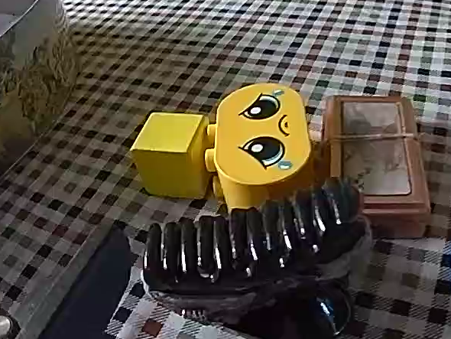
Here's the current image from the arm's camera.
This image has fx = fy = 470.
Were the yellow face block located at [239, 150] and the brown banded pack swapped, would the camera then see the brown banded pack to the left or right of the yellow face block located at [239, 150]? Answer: left
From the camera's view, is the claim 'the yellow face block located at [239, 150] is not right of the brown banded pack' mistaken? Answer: no
